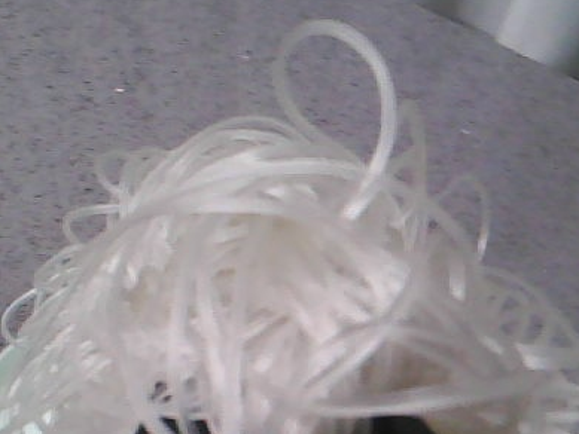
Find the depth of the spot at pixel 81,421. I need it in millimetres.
The spot at pixel 81,421 sits 126 mm from the camera.
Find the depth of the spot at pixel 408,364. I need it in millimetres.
The spot at pixel 408,364 sits 107 mm from the camera.
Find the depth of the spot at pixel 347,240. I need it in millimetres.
The spot at pixel 347,240 sits 114 mm from the camera.
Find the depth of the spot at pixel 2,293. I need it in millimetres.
The spot at pixel 2,293 sits 398 mm from the camera.
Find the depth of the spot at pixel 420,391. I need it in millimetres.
The spot at pixel 420,391 sits 105 mm from the camera.
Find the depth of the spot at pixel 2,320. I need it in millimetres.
The spot at pixel 2,320 sits 384 mm from the camera.
